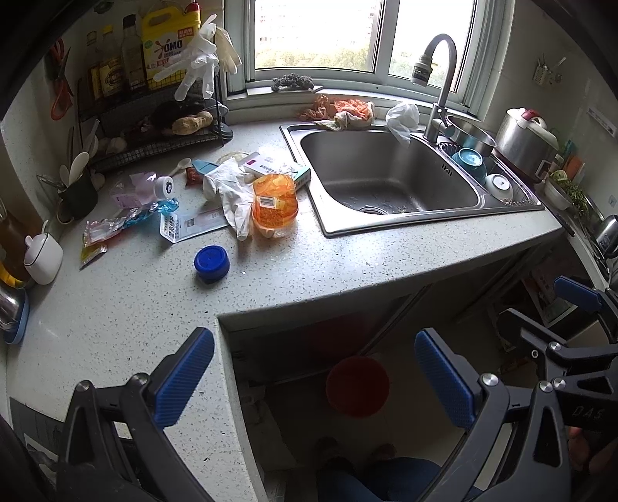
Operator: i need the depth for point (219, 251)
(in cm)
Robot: About 28.2cm.
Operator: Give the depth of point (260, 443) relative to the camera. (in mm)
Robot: Looks like 625mm.
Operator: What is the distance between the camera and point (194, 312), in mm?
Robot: 252mm from the camera.
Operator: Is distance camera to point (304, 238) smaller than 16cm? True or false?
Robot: False.
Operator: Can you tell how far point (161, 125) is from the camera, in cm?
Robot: That's 41.2cm.
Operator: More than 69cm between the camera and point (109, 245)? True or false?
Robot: False.
